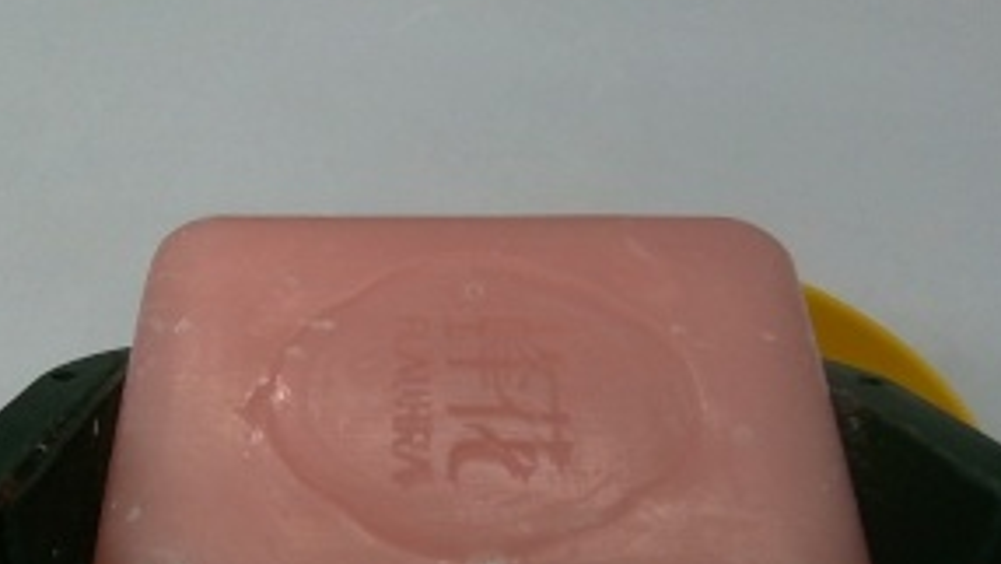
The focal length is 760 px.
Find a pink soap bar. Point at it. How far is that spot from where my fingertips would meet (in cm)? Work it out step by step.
Where the fingertips would meet: at (450, 408), depth ≈ 11.2 cm
Pink soap bar: at (477, 478), depth ≈ 7.1 cm
Ahead = object depth − fingertip depth = 7.1 − 11.2 = -4.1 cm
Right of the fingertips ≈ -0.1 cm
Down from the fingertips ≈ 0.4 cm
Total distance = √(ahead² + right² + down²) = √((-4.1)² + (-0.1)² + 0.4²) = 4.1 cm
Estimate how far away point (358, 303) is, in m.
0.081
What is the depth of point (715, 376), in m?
0.076
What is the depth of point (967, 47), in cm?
20.6
